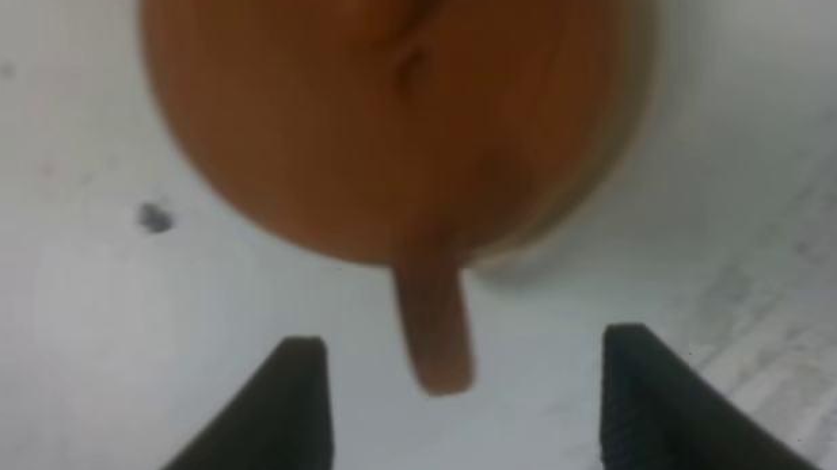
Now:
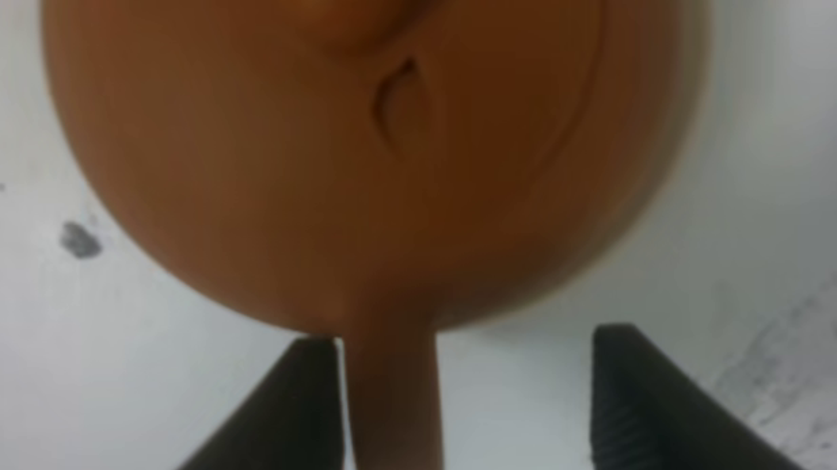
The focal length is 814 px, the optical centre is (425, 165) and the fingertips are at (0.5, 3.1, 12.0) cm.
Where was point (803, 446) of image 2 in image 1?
[781, 349]
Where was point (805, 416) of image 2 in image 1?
[778, 324]
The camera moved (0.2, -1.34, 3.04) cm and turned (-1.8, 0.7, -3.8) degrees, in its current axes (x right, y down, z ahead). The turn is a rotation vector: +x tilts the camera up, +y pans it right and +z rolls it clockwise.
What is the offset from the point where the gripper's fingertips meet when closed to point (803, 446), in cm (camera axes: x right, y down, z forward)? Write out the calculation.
In image 1: (781, 349)
Lens distortion: small
With the camera's turn undone = (781, 349) rotated by (1.8, -0.7, 3.8) degrees = (755, 344)
Disparity in y = 344 − 446 = -102 px
Pixels from centre = 344 − 165 = 179 px
Depth = (focal length × move down − pixels from centre × move ahead) ÷ disparity = (814 × (-1.34) − 179 × 3.04) ÷ (-102) = (-1090.76 − 544.16) ÷ (-102) = -1634.92 ÷ (-102) = 16.0 cm
Right of the camera = (x − centre x) × depth ÷ focal length = (803 − 425) × 16.0 ÷ 814 = 7.4 cm
Down from the camera = (y − centre y) × depth ÷ focal length = (446 − 165) × 16.0 ÷ 814 = 5.5 cm
Offset = (right, down, depth) − fingertips = (7.4, 5.5, 16.0) − (0.5, 3.1, 12.0) = (6.9, 2.4, 4.0) cm
Between the fingers? no
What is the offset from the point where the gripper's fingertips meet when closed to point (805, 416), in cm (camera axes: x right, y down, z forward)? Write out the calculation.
In image 1: (778, 324)
Lens distortion: small
With the camera's turn undone = (778, 324) rotated by (1.8, -0.7, 3.8) degrees = (754, 319)
Disparity in y = 319 − 416 = -97 px
Pixels from centre = 319 − 165 = 154 px
Depth = (focal length × move down − pixels from centre × move ahead) ÷ disparity = (814 × (-1.34) − 154 × 3.04) ÷ (-97) = (-1090.76 − 468.16) ÷ (-97) = -1558.92 ÷ (-97) = 16.1 cm
Right of the camera = (x − centre x) × depth ÷ focal length = (805 − 425) × 16.1 ÷ 814 = 7.5 cm
Down from the camera = (y − centre y) × depth ÷ focal length = (416 − 165) × 16.1 ÷ 814 = 5.0 cm
Offset = (right, down, depth) − fingertips = (7.5, 5.0, 16.1) − (0.5, 3.1, 12.0) = (7.0, 1.9, 4.1) cm
Between the fingers? no
